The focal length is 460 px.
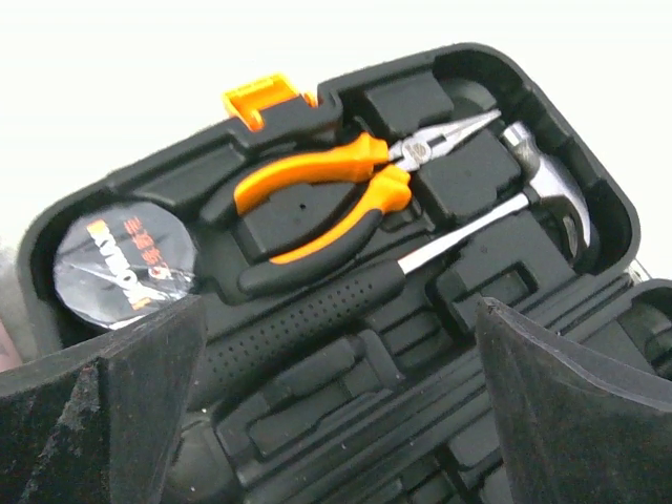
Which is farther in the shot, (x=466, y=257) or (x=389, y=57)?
(x=389, y=57)

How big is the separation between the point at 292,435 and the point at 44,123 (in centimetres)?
19.5

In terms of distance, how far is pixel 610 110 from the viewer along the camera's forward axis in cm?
27.7

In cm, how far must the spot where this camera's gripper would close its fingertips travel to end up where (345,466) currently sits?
6.1

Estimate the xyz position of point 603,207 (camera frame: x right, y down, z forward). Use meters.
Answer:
(0.134, -0.022, 0.221)

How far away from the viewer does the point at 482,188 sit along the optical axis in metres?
0.217

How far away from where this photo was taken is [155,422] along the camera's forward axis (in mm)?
115

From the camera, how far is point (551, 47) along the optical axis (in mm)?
289

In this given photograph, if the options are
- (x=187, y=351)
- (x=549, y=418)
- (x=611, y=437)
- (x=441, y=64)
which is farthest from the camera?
(x=441, y=64)

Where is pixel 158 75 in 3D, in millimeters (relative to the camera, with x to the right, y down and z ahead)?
(-96, -96, 249)

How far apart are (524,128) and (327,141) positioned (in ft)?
0.344

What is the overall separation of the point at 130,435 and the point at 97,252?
103mm

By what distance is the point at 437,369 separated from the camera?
183 millimetres

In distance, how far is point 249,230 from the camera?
20.3 cm

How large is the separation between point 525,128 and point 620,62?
121mm

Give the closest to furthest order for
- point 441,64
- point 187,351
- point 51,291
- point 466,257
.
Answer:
point 187,351 < point 51,291 < point 466,257 < point 441,64

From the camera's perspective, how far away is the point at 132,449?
10.3 centimetres

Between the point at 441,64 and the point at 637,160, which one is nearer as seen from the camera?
the point at 441,64

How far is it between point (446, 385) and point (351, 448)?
4.4 cm

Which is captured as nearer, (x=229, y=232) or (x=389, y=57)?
(x=229, y=232)

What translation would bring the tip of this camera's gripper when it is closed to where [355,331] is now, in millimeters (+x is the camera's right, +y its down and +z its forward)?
(8, 17, 51)

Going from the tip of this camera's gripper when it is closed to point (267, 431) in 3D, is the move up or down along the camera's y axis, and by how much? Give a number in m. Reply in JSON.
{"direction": "down", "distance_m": 0.051}

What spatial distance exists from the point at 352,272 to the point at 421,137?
0.263 ft

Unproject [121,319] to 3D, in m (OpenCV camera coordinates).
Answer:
(-0.081, 0.026, 0.176)

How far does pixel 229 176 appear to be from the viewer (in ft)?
0.670

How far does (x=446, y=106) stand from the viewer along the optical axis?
232 millimetres

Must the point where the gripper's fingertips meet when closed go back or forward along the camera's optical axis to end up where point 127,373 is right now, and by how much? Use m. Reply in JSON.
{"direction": "back", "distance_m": 0.049}
